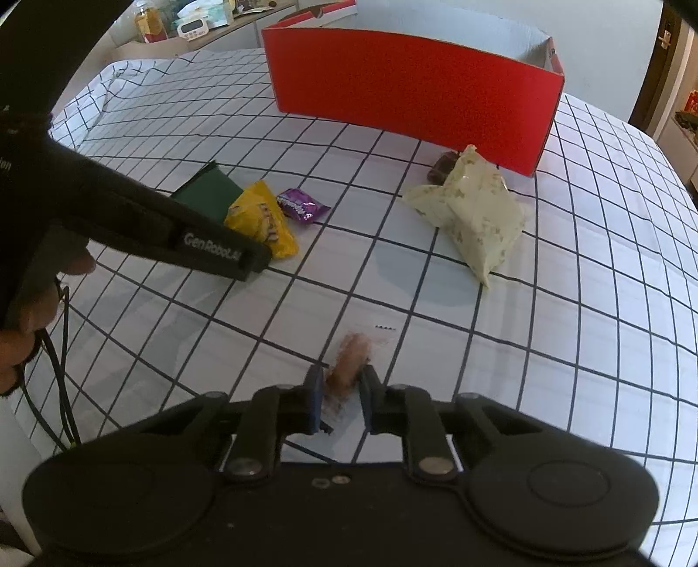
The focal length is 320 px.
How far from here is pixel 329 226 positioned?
0.746ft

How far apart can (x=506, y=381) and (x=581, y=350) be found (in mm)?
62

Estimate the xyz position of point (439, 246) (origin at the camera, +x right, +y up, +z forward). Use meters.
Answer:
(0.066, 0.034, 0.212)

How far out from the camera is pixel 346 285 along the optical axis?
0.662 feet

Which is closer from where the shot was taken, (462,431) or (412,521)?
(412,521)

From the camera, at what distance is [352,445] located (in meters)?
0.153

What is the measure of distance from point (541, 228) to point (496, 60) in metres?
0.134

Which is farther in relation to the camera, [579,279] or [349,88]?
[349,88]

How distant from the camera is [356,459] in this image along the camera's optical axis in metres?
0.150

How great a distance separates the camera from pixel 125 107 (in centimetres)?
43.7

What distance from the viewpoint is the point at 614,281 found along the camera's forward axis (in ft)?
0.617

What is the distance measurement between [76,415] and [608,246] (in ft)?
1.438

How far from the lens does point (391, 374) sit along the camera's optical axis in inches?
6.74

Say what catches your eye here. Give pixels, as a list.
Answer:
- small clear-wrapped brownish snack (351, 353)

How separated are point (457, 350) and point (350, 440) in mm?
77

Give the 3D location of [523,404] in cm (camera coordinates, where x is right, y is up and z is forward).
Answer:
(10.1, -6.0, 15.4)

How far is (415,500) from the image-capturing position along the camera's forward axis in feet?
0.156

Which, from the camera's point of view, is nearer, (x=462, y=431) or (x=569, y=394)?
(x=462, y=431)
